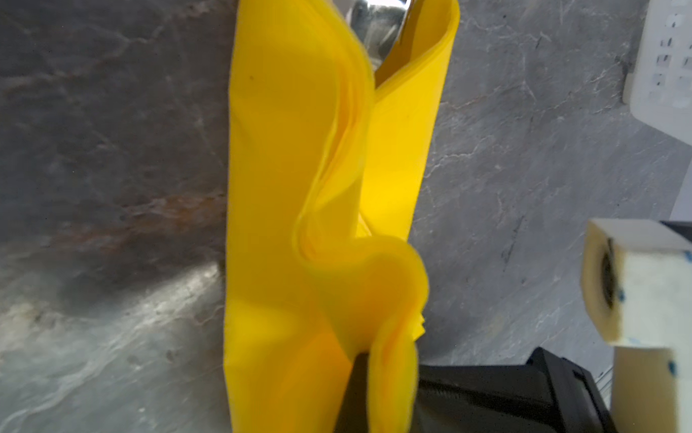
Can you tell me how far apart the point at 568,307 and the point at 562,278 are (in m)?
0.05

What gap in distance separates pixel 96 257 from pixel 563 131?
22.5 centimetres

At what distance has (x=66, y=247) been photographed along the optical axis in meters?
0.09

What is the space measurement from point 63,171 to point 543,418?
169 mm

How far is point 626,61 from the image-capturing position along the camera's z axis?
0.20 m

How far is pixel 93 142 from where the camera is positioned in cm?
8.4

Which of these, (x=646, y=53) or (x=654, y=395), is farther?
(x=646, y=53)

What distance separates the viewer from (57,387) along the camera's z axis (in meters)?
0.10

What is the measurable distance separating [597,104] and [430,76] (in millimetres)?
174

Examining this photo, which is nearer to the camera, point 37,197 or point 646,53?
point 37,197

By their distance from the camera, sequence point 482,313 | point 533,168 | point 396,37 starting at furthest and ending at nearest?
point 482,313 → point 533,168 → point 396,37

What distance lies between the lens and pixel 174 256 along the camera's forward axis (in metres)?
0.10

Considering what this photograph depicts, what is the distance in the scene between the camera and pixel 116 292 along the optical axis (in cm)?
10.0

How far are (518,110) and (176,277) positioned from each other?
162 mm

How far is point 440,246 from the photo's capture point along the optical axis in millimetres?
169

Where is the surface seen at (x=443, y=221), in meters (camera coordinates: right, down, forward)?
(0.048, 0.001, 0.163)

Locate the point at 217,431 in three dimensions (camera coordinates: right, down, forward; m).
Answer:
(-0.046, 0.072, 0.137)

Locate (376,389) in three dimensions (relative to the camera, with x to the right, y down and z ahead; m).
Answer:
(0.007, 0.035, 0.080)

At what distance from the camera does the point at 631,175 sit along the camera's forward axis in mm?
275

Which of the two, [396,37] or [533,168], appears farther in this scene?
[533,168]

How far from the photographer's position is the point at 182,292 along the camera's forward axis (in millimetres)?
110

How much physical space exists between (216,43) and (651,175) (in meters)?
0.39

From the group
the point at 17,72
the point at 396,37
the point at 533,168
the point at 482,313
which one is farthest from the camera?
the point at 482,313
